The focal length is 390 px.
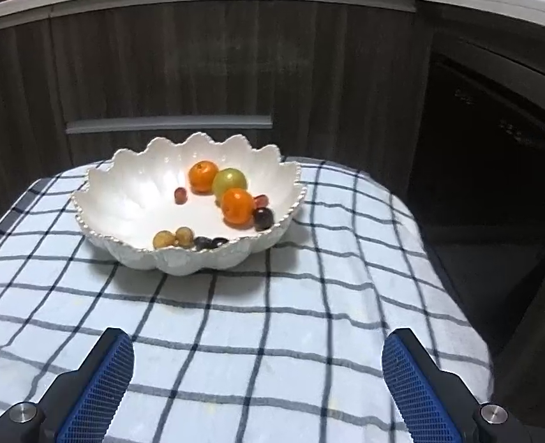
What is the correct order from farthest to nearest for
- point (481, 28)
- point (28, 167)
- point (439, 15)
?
point (28, 167) > point (439, 15) > point (481, 28)

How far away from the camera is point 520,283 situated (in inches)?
22.19

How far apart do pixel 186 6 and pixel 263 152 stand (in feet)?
1.793

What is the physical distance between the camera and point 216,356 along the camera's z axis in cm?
33.4

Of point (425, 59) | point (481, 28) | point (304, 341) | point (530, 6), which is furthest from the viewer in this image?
point (425, 59)

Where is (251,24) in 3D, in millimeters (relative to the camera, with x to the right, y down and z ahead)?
(-47, -479, 875)

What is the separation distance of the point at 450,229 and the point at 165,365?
2.417 feet

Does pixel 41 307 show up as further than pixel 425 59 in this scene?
No

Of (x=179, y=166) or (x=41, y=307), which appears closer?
(x=41, y=307)

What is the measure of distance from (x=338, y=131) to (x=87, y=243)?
76.4cm

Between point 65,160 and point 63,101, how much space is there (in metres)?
0.186

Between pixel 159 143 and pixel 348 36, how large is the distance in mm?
597

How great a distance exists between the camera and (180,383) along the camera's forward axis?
0.307 meters

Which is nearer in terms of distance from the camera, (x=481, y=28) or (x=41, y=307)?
(x=41, y=307)

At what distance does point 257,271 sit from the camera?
434 mm

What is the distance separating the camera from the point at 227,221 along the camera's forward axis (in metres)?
0.503

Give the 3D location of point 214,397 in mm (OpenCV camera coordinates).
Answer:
(-46, 143, 296)

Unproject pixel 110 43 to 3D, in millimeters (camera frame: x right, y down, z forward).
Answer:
(-413, -458, 877)

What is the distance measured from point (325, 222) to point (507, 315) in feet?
1.288

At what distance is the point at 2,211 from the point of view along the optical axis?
3.742 feet

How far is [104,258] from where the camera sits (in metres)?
0.441

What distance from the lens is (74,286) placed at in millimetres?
397

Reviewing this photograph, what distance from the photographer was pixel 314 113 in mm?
1013
